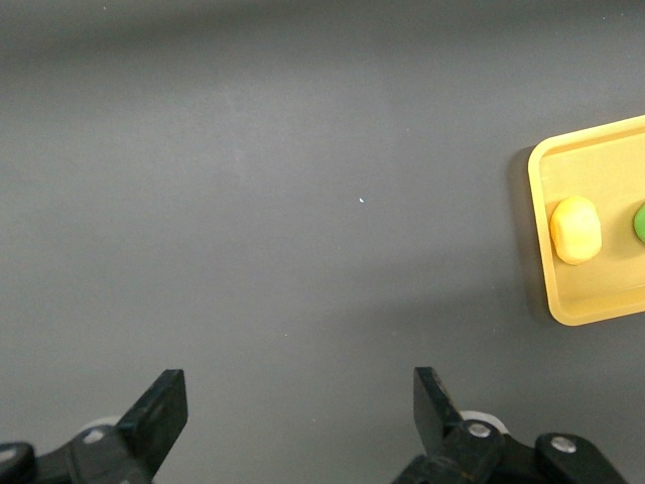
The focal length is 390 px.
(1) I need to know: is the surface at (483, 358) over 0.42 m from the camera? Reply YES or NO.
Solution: YES
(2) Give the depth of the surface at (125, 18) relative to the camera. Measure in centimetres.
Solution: I'd say 51.6 cm.
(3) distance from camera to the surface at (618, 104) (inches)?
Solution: I'd estimate 20.6 in.
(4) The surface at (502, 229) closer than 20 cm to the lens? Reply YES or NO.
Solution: NO
